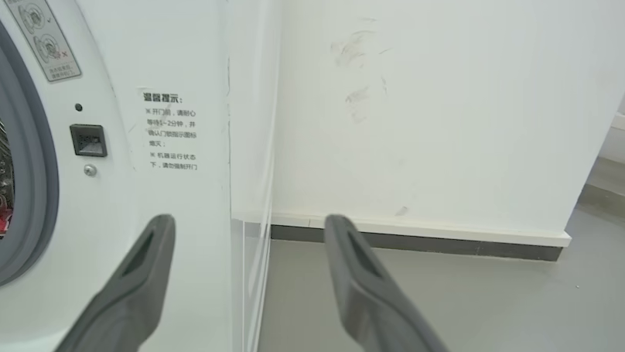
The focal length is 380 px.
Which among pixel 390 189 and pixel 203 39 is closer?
pixel 203 39

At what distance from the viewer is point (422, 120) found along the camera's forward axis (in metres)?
0.857

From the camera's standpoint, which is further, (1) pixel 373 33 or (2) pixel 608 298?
(2) pixel 608 298

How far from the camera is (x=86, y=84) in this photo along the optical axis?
222 millimetres

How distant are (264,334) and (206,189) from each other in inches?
21.53

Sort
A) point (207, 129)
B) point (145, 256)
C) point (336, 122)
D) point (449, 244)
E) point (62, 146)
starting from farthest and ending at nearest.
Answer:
1. point (449, 244)
2. point (336, 122)
3. point (62, 146)
4. point (207, 129)
5. point (145, 256)

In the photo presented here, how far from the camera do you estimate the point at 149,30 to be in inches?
7.56

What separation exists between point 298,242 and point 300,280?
5.55 inches

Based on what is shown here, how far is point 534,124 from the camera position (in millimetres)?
867

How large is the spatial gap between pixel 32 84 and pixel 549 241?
105.2cm

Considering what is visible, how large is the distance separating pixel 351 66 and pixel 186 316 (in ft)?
2.119

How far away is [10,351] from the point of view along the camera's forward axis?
0.324 metres

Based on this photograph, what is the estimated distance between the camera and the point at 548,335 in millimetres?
785

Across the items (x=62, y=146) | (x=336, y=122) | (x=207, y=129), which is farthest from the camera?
(x=336, y=122)

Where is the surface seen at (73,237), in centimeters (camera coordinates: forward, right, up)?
(27.4, -19.0, -4.8)

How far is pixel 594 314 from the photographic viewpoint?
85.4 centimetres

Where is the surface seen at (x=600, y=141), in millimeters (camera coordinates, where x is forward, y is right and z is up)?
(891, 589, 68)

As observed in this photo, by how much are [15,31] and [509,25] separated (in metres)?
0.811

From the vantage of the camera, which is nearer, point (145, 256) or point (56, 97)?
point (145, 256)

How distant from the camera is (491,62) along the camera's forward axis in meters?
0.815

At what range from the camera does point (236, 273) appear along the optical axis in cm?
28.1

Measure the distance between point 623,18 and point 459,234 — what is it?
503 millimetres

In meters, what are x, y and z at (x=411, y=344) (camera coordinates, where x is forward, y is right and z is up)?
(0.074, 0.019, -0.032)
